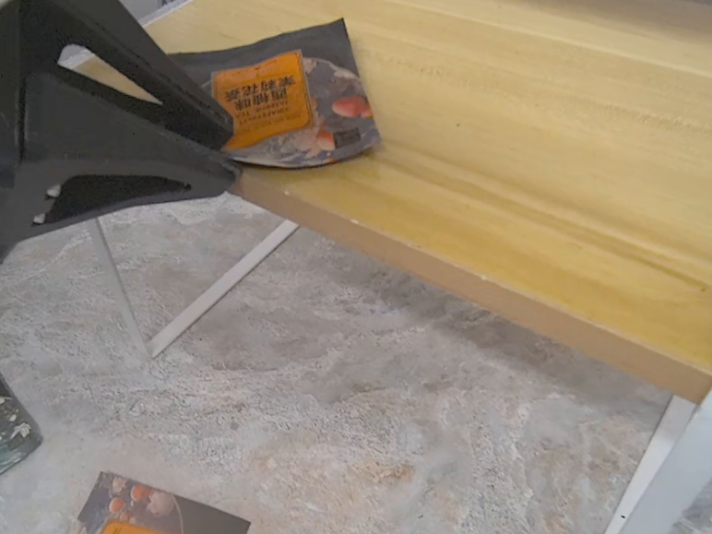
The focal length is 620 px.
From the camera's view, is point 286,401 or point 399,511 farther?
point 286,401

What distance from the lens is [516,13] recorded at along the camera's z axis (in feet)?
1.023

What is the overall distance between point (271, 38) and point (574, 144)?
0.148 metres

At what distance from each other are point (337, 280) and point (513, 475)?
17.9 centimetres

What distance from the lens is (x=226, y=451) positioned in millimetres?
340

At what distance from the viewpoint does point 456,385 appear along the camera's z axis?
36.5 cm

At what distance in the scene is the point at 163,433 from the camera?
0.351 meters

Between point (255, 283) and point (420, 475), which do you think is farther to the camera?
point (255, 283)

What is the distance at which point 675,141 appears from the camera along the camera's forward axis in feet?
0.746

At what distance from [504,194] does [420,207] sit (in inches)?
1.12

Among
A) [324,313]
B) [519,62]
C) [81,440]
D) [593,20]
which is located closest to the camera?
[519,62]

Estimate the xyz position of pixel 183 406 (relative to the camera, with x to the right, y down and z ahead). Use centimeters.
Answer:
(-10.6, 8.0, 36.6)

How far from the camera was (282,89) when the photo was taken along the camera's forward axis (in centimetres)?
26.3

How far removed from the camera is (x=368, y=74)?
0.280 m

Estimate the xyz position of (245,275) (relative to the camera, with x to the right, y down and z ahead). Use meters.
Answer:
(-0.080, 0.009, 0.447)

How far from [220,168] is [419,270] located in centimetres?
8.1

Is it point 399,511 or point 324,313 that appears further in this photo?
point 324,313

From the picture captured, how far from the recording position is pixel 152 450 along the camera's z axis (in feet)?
1.124

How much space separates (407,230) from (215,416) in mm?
207

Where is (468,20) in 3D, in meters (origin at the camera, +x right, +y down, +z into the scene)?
(0.050, -0.100, 0.309)

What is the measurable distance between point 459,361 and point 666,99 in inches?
7.04

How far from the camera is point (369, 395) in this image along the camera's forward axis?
1.194ft

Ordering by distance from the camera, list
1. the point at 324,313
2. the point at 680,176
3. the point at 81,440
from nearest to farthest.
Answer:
1. the point at 680,176
2. the point at 81,440
3. the point at 324,313
